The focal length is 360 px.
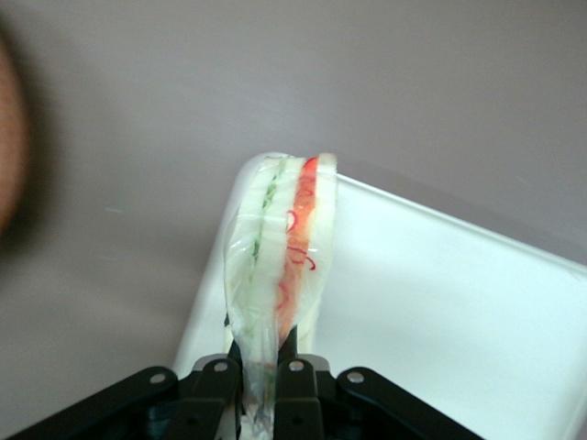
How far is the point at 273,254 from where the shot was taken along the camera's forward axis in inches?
5.66

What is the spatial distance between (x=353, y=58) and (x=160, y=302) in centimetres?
26.8

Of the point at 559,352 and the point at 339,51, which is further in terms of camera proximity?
the point at 559,352

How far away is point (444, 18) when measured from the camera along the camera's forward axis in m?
0.299

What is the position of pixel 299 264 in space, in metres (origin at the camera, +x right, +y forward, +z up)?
(0.001, 0.144, -0.016)

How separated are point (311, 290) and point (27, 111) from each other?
29.0cm

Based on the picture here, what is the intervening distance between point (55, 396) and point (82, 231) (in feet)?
0.502

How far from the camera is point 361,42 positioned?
11.74 inches

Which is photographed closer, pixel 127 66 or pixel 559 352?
pixel 127 66

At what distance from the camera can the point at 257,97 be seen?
299 millimetres

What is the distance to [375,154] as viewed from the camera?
1.012 feet

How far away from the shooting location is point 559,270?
32.6 cm

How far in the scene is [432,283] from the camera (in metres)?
0.322

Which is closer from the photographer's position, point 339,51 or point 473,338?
point 339,51

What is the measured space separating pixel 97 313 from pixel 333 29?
318 mm

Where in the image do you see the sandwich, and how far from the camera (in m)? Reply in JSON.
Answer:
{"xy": [279, 266], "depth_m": 0.142}

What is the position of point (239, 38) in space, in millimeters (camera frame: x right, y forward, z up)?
(-47, 293, 155)

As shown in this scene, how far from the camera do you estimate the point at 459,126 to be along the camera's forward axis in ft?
1.015
